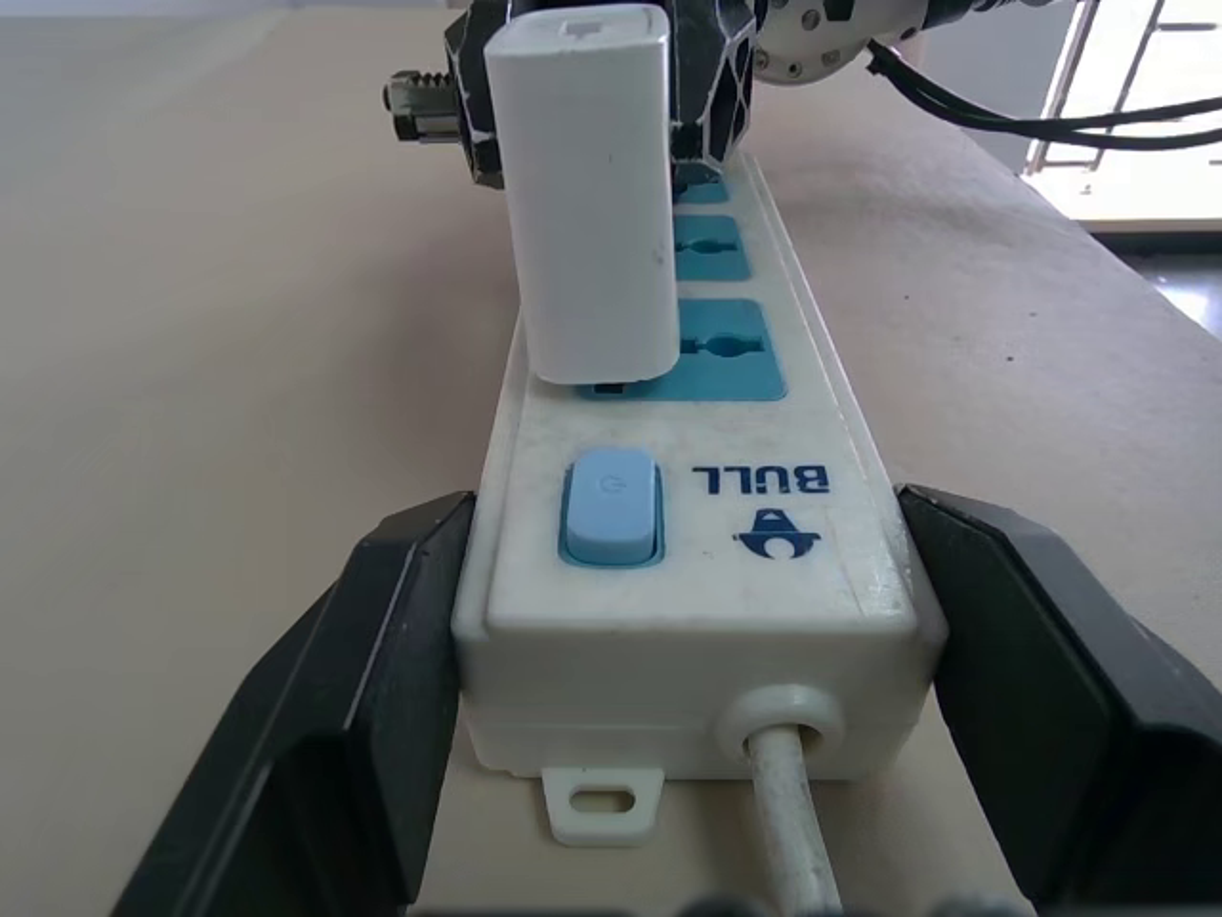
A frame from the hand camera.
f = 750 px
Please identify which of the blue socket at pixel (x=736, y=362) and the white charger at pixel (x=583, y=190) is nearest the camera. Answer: the white charger
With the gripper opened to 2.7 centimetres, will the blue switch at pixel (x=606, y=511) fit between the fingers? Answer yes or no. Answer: yes
